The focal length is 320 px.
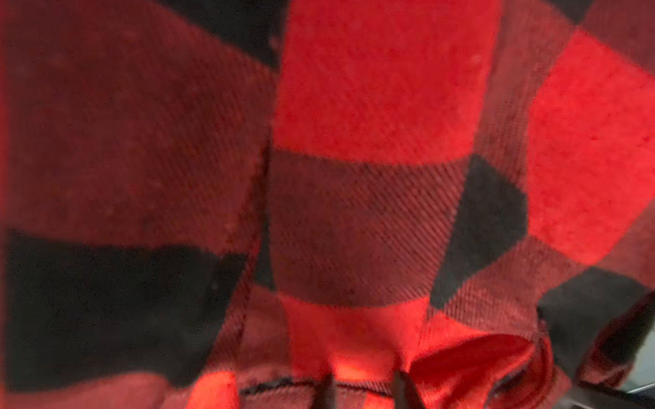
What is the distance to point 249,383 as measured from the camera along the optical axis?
97 millimetres

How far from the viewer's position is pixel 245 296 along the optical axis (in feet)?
0.287

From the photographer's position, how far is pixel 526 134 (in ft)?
0.216

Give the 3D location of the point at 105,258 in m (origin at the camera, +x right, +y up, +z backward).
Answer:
(-0.043, -0.010, -0.068)

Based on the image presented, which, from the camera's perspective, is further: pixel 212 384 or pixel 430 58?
pixel 212 384

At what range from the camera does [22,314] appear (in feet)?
0.218

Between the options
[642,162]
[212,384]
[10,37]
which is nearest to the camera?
[10,37]

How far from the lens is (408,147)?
6.5cm

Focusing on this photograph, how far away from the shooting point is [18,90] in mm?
51

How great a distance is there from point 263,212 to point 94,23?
4.2 cm

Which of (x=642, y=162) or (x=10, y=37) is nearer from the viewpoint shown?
(x=10, y=37)

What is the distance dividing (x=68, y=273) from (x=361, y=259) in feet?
0.194

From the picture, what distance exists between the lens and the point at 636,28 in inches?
2.19

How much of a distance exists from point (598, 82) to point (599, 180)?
24mm

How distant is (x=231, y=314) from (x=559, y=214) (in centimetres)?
9.1

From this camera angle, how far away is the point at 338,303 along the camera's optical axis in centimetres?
8.6

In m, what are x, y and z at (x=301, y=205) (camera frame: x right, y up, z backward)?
(-0.006, 0.000, -0.076)

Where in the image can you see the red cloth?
[358,215]
